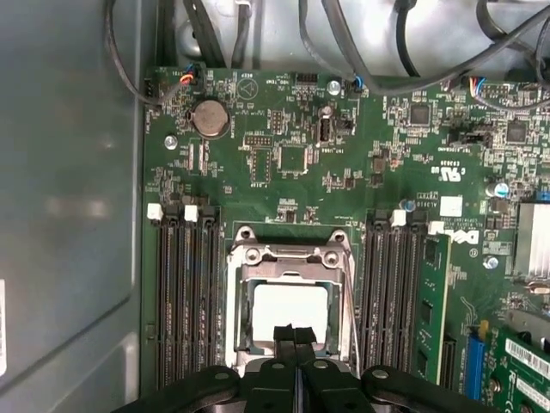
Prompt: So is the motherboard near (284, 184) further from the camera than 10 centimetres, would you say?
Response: yes

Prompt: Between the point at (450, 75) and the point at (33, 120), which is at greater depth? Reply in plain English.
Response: The point at (450, 75) is further.

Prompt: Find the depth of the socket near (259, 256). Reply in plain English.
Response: 20.2 centimetres.

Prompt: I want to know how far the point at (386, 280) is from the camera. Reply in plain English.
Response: I'd estimate 20.6 centimetres.

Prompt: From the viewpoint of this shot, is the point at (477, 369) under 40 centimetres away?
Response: yes

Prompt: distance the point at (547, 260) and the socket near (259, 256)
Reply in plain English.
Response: 16.9 centimetres or so.

